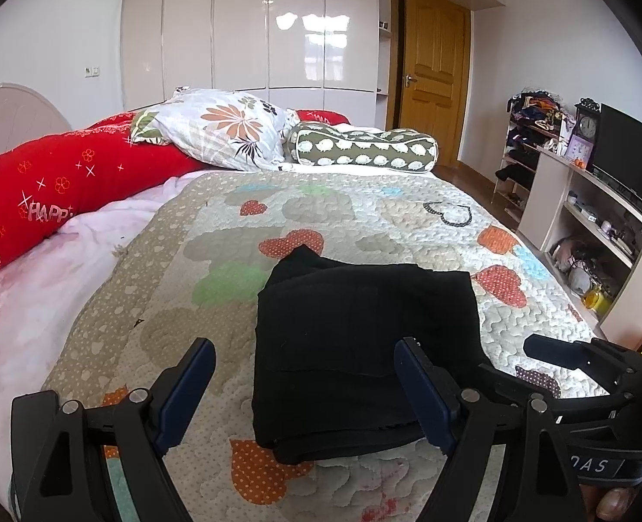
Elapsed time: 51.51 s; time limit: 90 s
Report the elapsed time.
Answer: 51.51 s
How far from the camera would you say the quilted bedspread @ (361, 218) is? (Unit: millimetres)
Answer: ~453 mm.
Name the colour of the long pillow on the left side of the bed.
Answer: red
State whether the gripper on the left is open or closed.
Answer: open
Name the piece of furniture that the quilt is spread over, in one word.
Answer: bed
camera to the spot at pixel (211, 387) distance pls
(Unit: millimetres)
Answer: ~198 mm.
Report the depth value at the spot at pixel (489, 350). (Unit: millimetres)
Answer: ~236 mm.
